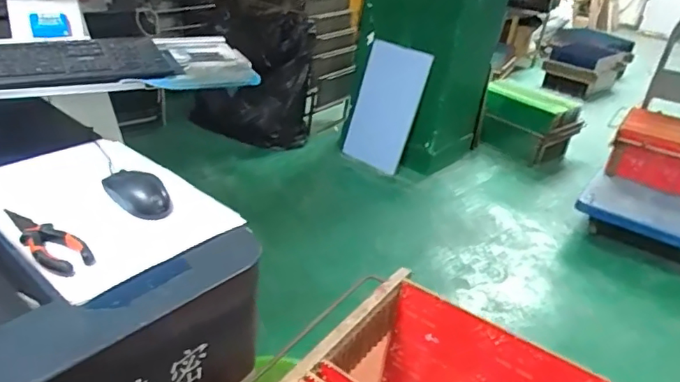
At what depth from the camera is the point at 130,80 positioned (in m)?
0.74

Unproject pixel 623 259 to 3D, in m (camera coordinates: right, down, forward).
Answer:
(1.187, 0.289, 2.372)

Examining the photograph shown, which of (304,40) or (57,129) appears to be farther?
(304,40)

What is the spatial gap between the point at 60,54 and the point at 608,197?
7.730 feet

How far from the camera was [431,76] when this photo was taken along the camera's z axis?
261.3cm

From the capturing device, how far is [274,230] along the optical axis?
165.0cm

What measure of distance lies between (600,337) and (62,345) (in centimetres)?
183.5

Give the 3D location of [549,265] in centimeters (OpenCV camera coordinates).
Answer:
(84.3, 30.4, 225.2)

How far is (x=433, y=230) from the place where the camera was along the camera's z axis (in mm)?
2318

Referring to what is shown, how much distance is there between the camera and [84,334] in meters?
0.46

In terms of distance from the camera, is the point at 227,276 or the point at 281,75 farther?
the point at 281,75

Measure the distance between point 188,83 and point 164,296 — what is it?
0.42 meters

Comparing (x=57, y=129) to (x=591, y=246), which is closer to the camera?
(x=57, y=129)

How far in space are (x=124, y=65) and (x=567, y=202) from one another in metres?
2.36

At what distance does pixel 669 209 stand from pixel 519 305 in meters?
0.85

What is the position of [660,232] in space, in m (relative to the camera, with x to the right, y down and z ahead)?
(1.240, 0.163, 2.201)

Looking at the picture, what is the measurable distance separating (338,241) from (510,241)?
772mm

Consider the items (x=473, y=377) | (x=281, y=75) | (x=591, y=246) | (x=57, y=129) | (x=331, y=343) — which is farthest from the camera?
(x=281, y=75)

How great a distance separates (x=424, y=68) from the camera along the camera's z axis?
261.7cm

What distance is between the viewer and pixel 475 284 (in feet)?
6.78

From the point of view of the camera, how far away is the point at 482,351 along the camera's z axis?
0.72m

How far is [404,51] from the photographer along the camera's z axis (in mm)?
2595

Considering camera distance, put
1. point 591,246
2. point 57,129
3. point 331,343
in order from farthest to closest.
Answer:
point 591,246 > point 57,129 > point 331,343
